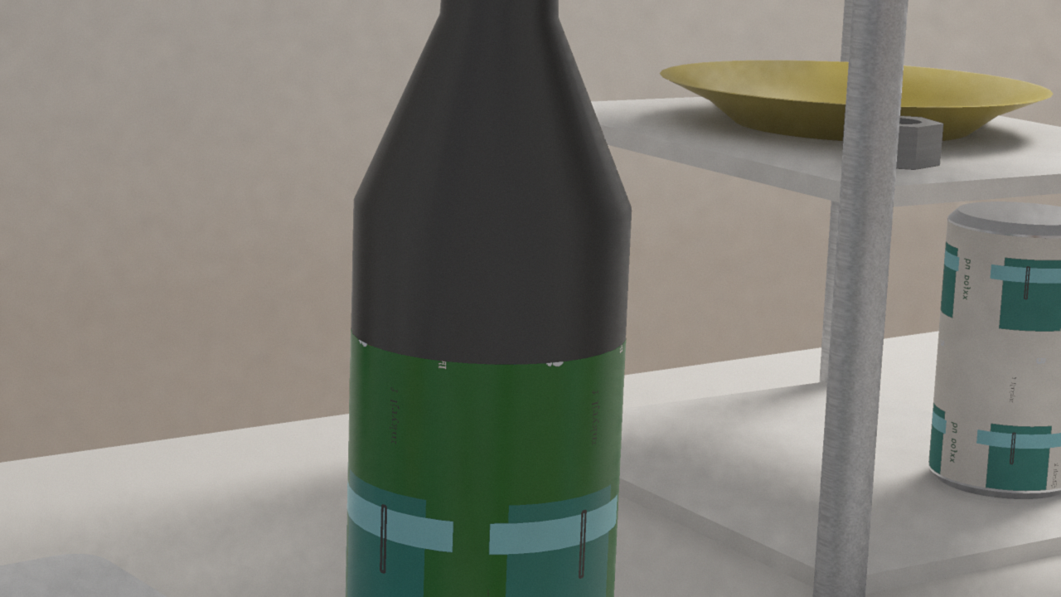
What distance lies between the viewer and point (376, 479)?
1.943ft

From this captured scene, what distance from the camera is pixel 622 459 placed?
3.286ft

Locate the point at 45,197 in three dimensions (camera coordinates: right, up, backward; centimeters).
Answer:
(-26.9, 5.6, -121.9)

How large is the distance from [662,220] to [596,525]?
0.888m

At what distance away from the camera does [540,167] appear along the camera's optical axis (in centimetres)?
57.0

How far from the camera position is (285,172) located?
1.303m

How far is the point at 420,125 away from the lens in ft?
1.893

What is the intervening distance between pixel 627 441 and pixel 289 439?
0.524 feet

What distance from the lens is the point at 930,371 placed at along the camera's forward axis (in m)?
1.223

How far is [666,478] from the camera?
97.5cm

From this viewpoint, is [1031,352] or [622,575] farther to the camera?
[1031,352]

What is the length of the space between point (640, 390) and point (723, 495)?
21.0 centimetres

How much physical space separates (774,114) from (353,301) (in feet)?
1.249

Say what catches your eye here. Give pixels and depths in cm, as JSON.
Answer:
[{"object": "can", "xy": [1000, 352], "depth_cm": 94.9}]

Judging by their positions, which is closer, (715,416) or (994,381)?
(994,381)

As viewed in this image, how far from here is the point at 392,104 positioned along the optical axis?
4.385 feet

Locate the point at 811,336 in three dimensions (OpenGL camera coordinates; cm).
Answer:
(20.1, -2.7, -157.5)

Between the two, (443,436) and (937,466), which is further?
(937,466)
